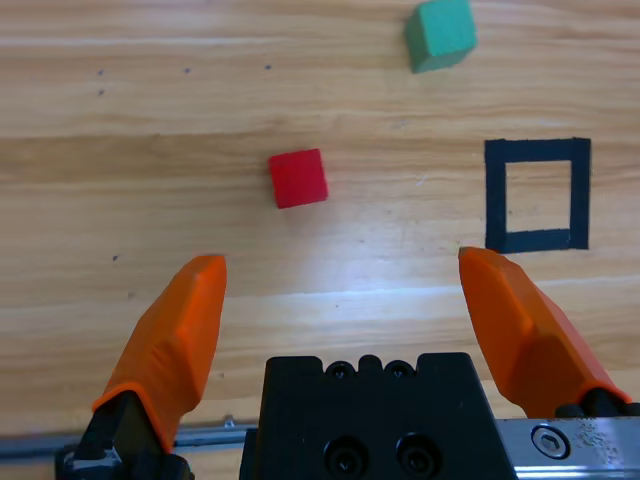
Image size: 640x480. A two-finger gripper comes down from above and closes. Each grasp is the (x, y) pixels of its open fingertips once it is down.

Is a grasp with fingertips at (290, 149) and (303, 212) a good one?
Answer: Yes

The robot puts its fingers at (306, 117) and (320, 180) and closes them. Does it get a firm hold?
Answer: No

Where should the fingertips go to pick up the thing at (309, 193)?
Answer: [[260, 187], [334, 174]]

